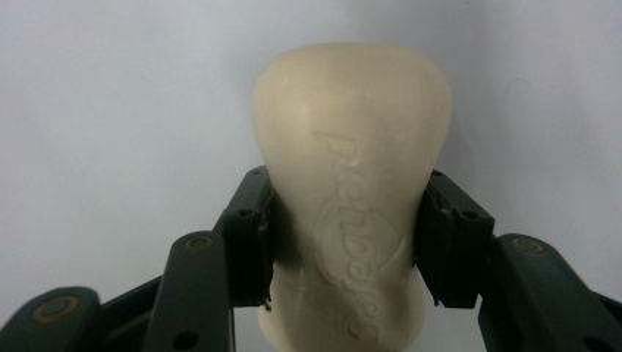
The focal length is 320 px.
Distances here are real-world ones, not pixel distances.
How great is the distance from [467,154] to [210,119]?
108mm

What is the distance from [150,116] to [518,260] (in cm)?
13.1

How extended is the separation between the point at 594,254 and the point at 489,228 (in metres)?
0.122

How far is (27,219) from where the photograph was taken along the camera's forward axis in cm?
13.7

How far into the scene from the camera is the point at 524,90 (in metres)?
0.129

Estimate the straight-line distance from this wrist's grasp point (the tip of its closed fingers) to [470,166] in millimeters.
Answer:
64

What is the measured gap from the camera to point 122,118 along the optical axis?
0.423ft

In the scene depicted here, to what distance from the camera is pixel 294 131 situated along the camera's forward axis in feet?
0.206

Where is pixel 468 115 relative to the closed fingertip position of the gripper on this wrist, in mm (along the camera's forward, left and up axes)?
(18, -56, 31)

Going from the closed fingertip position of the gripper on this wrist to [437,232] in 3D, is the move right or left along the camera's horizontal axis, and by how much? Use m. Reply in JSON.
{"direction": "right", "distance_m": 0.021}

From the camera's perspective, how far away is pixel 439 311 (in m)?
0.150

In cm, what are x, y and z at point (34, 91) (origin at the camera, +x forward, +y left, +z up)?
(12.6, 11.0, 3.3)

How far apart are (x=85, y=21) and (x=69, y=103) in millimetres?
33

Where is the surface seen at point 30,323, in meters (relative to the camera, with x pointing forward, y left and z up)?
(0.048, 0.042, -0.022)

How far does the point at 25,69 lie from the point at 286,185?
12.8 cm

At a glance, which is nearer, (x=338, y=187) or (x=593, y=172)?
(x=338, y=187)

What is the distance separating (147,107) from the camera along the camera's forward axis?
0.128 m

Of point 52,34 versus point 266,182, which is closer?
point 266,182

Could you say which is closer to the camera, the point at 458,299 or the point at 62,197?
the point at 458,299

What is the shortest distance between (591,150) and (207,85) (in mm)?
163

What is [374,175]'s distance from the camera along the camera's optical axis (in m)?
0.064

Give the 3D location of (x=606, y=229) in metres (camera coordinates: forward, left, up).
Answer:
(0.143, -0.133, -0.024)

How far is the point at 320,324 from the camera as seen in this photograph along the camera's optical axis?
0.073m

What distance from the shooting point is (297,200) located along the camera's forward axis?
0.222 ft

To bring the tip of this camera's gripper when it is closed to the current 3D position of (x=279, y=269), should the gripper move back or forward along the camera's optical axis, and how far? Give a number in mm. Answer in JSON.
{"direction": "back", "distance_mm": 34}
